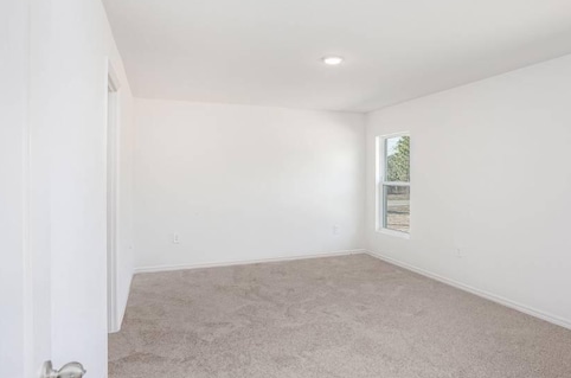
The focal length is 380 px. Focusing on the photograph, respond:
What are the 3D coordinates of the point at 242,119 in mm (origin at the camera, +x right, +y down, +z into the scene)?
(-610, -1015, 5464)

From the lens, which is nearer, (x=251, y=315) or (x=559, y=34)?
(x=559, y=34)

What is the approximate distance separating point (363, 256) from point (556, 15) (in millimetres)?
4221

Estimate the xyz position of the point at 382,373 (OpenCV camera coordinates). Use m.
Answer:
(0.63, 1.19, 2.41)

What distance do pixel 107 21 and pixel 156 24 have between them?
30 centimetres

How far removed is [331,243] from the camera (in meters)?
5.96

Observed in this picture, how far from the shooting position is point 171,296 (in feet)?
13.4

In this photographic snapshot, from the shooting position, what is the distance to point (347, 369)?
2488 millimetres

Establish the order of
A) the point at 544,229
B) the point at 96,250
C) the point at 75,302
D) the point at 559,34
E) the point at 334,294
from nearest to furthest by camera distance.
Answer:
the point at 75,302 < the point at 96,250 < the point at 559,34 < the point at 544,229 < the point at 334,294

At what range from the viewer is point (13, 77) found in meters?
0.59

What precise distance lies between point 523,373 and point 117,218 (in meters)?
3.20

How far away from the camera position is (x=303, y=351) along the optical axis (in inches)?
109

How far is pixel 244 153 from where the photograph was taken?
5504mm

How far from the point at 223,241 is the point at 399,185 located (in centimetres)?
266

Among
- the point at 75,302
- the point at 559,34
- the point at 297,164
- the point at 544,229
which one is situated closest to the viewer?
the point at 75,302

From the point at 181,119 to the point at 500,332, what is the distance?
14.5 feet

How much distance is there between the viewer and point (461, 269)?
413 centimetres

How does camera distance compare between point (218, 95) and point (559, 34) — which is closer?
point (559, 34)

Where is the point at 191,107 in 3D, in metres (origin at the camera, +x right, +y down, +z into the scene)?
(-1.28, -1.13, 5.24)

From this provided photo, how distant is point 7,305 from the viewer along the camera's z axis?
0.57m

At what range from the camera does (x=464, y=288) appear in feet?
13.3

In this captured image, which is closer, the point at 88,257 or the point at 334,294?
the point at 88,257

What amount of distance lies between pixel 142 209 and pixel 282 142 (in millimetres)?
2132
